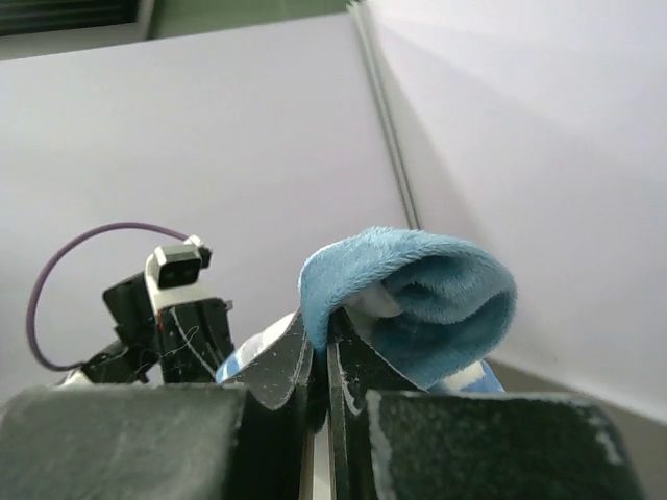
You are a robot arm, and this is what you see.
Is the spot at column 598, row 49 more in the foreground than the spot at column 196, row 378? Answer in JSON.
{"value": false}
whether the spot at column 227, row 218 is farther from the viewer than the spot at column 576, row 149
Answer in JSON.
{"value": true}
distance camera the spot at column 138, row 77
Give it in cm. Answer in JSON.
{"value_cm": 79.8}
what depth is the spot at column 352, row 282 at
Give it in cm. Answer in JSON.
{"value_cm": 11.2}
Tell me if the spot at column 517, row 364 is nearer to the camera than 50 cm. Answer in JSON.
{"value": false}
